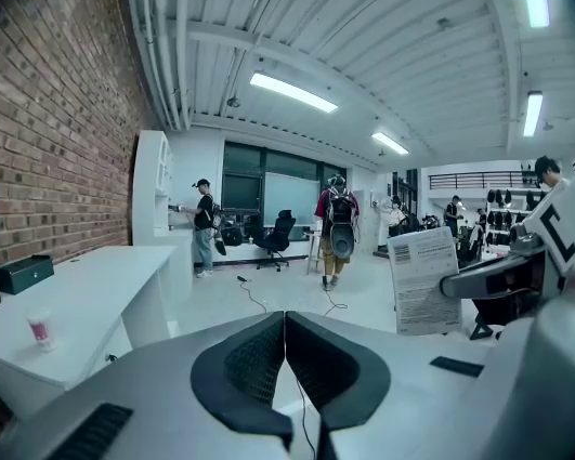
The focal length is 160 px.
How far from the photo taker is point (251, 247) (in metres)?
3.456

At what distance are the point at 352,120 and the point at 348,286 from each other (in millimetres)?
3171

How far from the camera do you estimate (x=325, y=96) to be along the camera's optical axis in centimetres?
226.4

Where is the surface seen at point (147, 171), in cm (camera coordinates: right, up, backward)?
(-155.8, 65.8, -143.8)

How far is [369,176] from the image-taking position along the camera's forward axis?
4.883m

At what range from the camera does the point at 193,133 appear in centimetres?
268.5

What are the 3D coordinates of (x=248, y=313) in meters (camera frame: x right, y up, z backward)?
(-0.409, -0.885, -1.599)

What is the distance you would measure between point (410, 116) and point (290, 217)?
10.469ft

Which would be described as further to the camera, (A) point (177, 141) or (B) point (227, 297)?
(A) point (177, 141)

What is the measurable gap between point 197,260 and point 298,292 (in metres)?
2.001

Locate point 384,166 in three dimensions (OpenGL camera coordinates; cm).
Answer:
(331.8, 216.9, -493.3)

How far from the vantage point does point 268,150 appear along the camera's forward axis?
3803 millimetres

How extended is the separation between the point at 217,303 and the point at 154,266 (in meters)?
1.283

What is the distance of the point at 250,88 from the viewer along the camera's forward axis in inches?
82.66

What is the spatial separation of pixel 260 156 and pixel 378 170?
3902 mm

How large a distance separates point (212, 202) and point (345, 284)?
8.339ft

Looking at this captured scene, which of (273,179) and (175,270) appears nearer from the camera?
(175,270)

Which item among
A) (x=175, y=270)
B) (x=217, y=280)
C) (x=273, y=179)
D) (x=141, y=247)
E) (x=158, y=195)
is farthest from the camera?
(x=273, y=179)

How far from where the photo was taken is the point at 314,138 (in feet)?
12.361

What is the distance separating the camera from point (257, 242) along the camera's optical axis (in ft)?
11.113

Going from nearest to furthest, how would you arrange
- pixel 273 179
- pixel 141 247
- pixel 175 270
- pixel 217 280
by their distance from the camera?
pixel 141 247, pixel 175 270, pixel 217 280, pixel 273 179

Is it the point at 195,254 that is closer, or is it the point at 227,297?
the point at 227,297

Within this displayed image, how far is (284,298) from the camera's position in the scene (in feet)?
6.548
